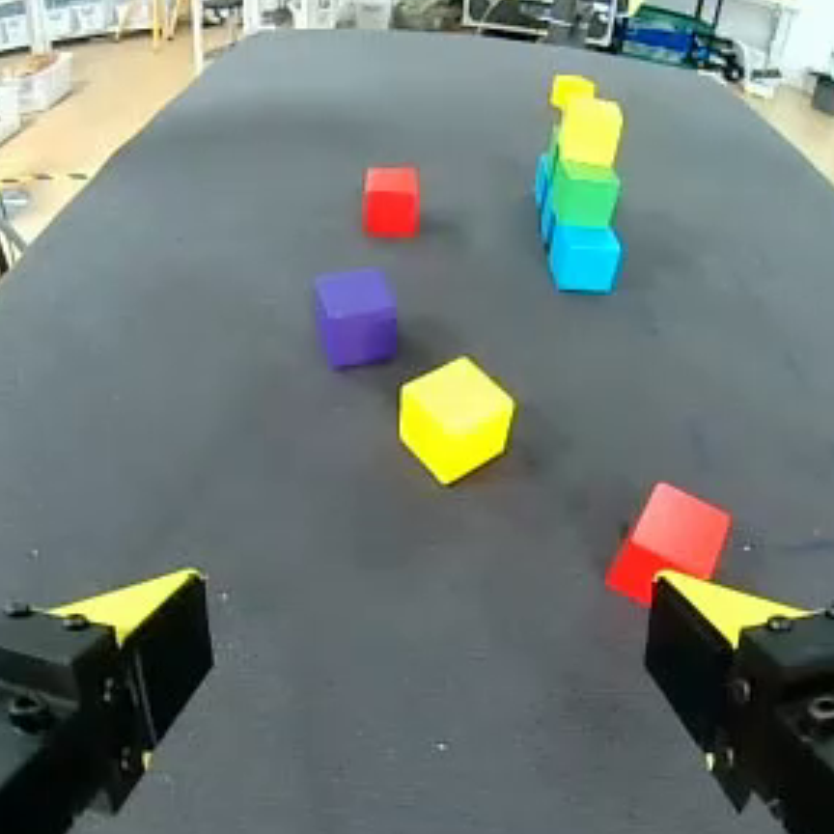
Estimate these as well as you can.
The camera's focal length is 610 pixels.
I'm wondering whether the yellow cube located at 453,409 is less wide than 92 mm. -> yep
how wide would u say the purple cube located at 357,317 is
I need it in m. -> Somewhere near 0.032 m.
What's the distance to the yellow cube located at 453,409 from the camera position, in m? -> Around 0.217 m.
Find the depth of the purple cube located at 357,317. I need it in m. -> It's about 0.253 m away.
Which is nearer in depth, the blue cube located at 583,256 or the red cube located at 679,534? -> The red cube.
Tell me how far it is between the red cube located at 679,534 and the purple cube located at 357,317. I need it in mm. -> 152 mm or so.
